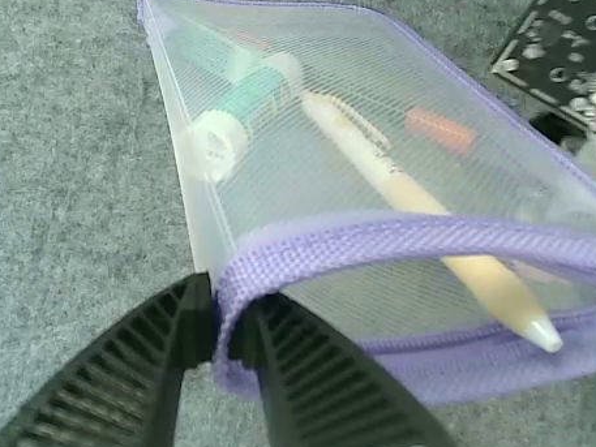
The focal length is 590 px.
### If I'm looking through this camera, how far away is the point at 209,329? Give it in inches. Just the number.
4.8

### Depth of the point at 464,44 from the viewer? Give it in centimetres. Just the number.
31.8

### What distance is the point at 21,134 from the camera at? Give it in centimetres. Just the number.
27.1

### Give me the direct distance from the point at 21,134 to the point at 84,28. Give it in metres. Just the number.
0.060

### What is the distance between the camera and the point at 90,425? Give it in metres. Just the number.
0.085

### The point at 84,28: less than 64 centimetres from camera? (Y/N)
Y

